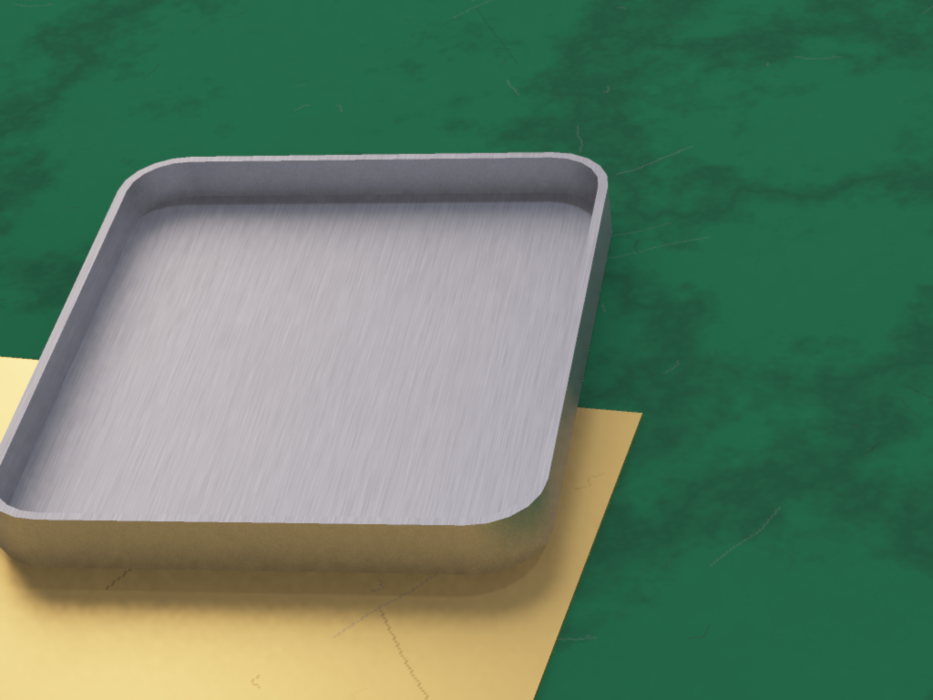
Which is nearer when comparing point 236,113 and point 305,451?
point 305,451

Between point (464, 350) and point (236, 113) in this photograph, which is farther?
point (236, 113)

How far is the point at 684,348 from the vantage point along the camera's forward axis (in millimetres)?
645

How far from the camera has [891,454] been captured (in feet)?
1.984

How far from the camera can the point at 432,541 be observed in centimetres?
58.2

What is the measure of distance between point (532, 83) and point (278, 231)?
97mm

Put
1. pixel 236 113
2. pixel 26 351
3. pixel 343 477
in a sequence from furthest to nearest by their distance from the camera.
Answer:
pixel 236 113 → pixel 26 351 → pixel 343 477

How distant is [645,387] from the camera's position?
635mm

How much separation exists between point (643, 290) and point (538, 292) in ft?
0.086

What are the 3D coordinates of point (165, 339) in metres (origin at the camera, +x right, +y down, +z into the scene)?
(-0.073, -0.003, 0.665)

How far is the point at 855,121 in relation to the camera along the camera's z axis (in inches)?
28.31

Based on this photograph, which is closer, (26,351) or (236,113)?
(26,351)

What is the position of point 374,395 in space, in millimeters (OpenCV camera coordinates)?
(-21, 11, 637)

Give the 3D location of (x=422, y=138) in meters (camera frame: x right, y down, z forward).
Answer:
(-0.012, -0.057, 0.737)

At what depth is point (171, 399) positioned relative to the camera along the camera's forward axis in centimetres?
64.4

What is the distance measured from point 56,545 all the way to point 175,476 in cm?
3.5

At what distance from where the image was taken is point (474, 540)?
0.580m

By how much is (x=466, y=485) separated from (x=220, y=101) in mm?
200

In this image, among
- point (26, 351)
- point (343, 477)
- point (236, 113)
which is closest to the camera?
point (343, 477)

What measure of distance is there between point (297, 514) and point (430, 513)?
0.030m

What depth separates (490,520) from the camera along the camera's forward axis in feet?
1.895

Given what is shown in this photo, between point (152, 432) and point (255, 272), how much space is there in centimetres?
6.7

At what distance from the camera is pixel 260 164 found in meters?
0.708
